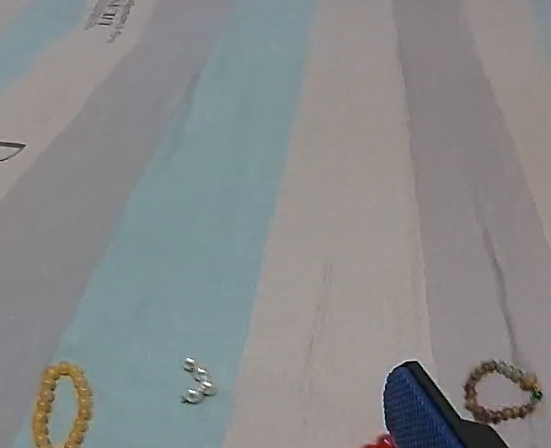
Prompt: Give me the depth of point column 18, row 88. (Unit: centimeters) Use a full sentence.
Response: Point column 18, row 88 appears at a camera distance of 72cm.

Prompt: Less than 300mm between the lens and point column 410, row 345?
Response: No

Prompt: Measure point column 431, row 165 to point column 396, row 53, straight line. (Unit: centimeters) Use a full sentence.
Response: Point column 396, row 53 lies at a distance from point column 431, row 165 of about 28cm.

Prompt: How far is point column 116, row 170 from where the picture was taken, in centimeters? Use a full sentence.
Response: The depth of point column 116, row 170 is 55cm.

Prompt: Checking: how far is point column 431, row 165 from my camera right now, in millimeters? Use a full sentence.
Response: The distance between the lens and point column 431, row 165 is 554mm.

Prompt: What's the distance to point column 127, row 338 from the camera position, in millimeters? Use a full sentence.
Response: The estimated depth of point column 127, row 338 from the camera is 382mm.

